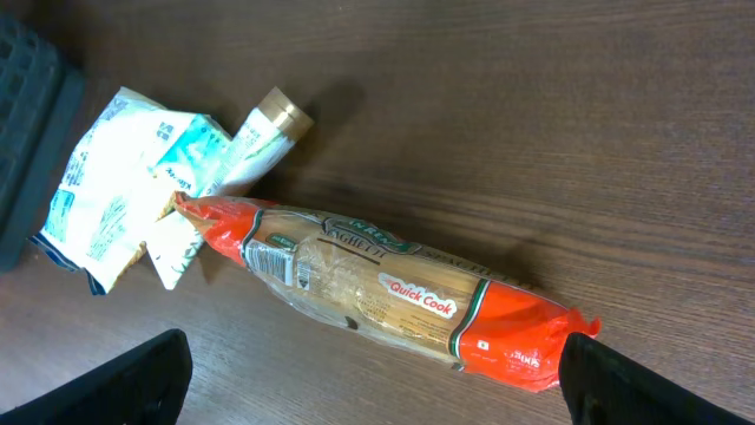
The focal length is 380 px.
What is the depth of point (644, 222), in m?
0.237
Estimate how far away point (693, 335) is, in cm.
21.3
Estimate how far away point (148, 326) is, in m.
0.391
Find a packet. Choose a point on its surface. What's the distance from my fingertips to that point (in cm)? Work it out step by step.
Where the fingertips would meet: at (373, 351), depth: about 9.5 cm
Packet: at (371, 282), depth: about 24.1 cm
Forward = object depth - fingertip depth = 24.1 - 9.5 = 14.6 cm
Right of the fingertips: about -0.2 cm
Down from the fingertips: about 1.0 cm
Total distance = sqrt(forward^2 + right^2 + down^2) = sqrt(14.6^2 + (-0.2)^2 + 1.0^2) = 14.6 cm
